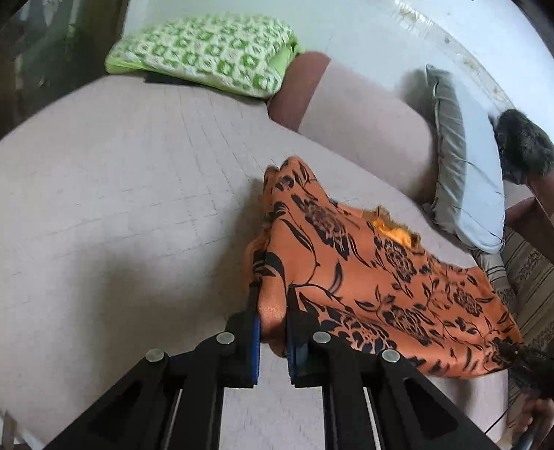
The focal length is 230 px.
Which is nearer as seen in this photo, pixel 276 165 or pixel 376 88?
pixel 276 165

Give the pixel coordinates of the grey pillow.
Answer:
(466, 174)

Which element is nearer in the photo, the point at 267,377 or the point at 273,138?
the point at 267,377

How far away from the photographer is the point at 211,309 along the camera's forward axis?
0.210m

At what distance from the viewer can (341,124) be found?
579mm

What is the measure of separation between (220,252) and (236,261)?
0.073ft

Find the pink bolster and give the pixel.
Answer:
[366, 130]

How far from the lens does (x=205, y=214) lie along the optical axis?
0.284 metres

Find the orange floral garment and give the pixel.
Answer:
[362,263]

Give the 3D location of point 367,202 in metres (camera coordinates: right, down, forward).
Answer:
(0.204, -0.051, 0.479)

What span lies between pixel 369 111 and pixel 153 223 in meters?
0.623

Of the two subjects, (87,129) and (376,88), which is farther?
(376,88)

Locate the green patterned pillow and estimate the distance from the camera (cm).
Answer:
(204, 52), 44.4 cm

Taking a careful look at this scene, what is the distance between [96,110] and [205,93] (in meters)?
0.292

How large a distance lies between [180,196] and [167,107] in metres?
0.290

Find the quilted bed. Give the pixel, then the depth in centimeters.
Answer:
[122, 211], 23.5 centimeters

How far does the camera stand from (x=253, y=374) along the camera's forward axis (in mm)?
62

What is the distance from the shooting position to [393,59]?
0.624m

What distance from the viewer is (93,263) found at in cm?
18.1

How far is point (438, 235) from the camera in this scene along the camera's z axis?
0.559 m

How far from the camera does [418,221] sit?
55.0 cm

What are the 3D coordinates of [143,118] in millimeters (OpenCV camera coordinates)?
(-272, -223, 369)
